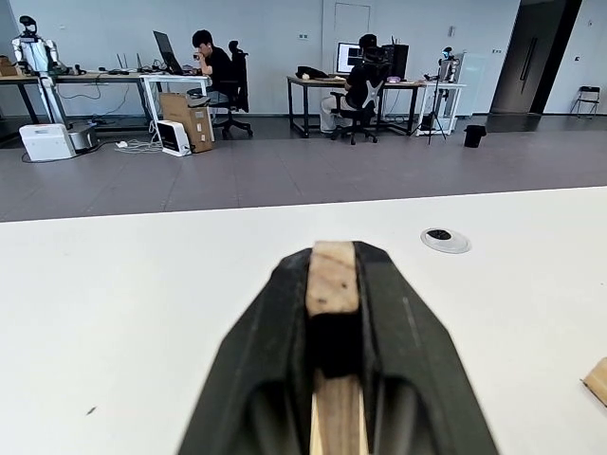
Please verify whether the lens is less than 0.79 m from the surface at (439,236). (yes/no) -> Yes.
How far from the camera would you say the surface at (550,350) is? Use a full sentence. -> From the viewpoint of this photo, the surface at (550,350) is 0.224 m away.
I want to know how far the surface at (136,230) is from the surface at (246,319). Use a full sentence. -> The estimated distance from the surface at (246,319) to the surface at (136,230) is 0.346 m.
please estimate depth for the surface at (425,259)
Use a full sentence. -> The distance between the camera and the surface at (425,259) comes out to 0.319 m.
